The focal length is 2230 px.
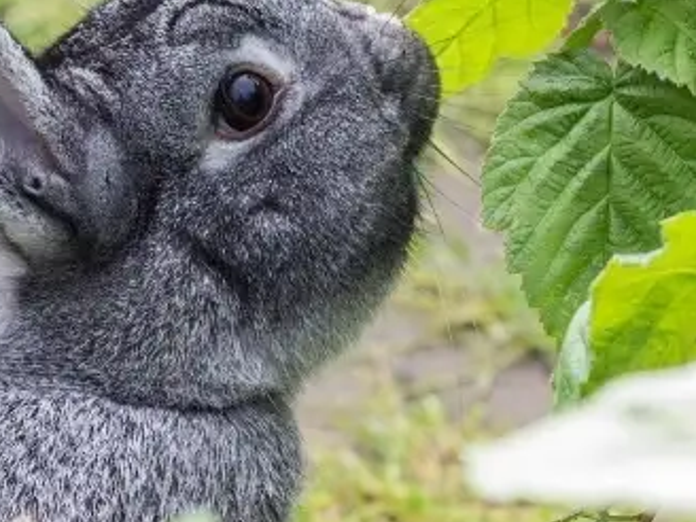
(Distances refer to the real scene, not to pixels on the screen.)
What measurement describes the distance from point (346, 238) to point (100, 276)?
33cm

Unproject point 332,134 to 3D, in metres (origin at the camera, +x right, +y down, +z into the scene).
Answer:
(-0.02, -0.17, 2.96)

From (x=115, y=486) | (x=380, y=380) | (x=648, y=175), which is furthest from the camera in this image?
(x=380, y=380)

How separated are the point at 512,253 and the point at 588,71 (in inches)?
8.7

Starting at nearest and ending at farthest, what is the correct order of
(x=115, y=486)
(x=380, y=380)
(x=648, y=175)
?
(x=648, y=175), (x=115, y=486), (x=380, y=380)

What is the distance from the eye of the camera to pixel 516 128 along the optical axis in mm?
2321

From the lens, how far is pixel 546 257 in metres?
2.29

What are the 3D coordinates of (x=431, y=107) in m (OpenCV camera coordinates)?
(0.11, -0.21, 3.06)

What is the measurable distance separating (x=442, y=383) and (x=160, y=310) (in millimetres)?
1532

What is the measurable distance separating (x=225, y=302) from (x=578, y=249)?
2.36ft

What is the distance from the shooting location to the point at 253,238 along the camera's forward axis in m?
2.90

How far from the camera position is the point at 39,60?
2.99m

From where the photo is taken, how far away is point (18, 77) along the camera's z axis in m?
2.75

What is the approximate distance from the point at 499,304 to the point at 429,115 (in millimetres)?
1530

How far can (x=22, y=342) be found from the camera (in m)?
2.86

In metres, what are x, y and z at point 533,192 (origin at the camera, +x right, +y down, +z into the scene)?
(0.19, -0.07, 2.30)

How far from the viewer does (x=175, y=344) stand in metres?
2.87

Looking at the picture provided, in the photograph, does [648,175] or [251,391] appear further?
[251,391]

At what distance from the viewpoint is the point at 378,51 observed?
9.88 ft

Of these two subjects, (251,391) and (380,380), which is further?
(380,380)

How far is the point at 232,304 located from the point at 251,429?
0.56 feet

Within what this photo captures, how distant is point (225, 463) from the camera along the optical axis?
2.86 meters
